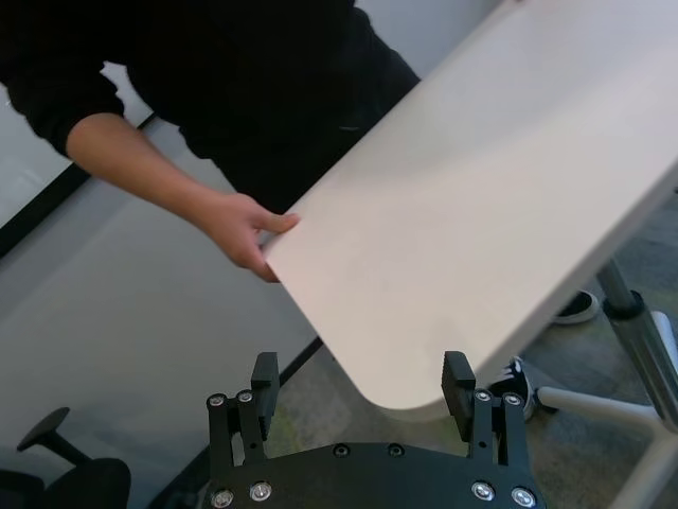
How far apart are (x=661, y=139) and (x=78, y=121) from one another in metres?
0.59

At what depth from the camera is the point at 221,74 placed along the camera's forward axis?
575mm

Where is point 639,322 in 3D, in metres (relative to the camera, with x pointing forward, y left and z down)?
(0.541, -0.401, 0.084)

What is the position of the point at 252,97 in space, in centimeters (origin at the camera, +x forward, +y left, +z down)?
(60.0, 11.8, -23.4)

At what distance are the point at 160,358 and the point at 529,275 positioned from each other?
144.1 cm

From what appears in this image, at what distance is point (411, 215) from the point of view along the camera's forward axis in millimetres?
351

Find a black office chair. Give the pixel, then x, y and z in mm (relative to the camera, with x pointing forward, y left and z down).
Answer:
(63, 478), at (1286, 847, 687)

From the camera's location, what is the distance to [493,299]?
0.779 feet

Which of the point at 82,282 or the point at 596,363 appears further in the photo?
the point at 82,282

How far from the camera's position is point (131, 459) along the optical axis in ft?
4.94

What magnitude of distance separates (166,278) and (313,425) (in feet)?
2.27

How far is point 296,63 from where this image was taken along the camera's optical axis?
1.943ft

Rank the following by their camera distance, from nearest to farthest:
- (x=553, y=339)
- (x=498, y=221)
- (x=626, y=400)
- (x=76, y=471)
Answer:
(x=498, y=221) → (x=626, y=400) → (x=553, y=339) → (x=76, y=471)

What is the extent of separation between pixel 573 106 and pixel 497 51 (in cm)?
19.9

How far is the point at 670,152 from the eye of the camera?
228 millimetres

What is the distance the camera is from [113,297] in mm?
1319

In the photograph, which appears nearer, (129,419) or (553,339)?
(553,339)

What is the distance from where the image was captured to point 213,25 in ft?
1.76
